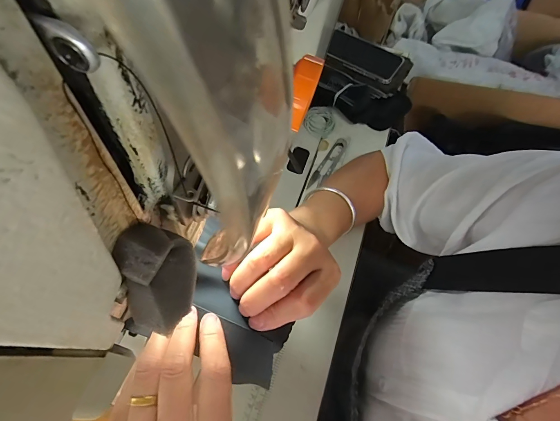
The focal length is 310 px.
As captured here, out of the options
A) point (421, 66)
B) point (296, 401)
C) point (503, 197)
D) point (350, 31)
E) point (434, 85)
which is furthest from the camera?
point (350, 31)

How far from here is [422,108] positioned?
3.032ft

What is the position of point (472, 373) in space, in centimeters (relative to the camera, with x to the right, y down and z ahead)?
(14.3, 12.1, 23.0)

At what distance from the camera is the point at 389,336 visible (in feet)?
1.025

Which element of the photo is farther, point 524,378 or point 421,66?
point 421,66

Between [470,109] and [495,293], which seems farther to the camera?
[470,109]

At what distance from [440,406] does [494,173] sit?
0.209m

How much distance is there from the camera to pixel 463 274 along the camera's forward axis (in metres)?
0.282

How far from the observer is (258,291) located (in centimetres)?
20.2

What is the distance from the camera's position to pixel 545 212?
0.775 feet

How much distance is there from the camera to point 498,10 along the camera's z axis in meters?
1.008

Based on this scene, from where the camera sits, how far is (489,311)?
0.247 m

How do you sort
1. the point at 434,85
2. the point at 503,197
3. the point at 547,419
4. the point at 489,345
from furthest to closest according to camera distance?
1. the point at 434,85
2. the point at 503,197
3. the point at 489,345
4. the point at 547,419

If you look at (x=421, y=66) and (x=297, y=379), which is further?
(x=421, y=66)

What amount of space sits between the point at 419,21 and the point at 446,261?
3.562ft

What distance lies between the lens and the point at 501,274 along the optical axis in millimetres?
251

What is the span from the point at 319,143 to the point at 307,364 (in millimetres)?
351

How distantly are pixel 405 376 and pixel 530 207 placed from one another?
17.7cm

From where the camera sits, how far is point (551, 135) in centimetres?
90.7

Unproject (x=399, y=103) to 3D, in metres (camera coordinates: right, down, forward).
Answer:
(0.228, -0.203, 0.590)

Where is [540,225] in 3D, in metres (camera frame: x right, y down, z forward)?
(0.198, 0.011, 0.235)

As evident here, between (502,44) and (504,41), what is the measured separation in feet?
0.038

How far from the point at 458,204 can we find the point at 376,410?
21.1 cm
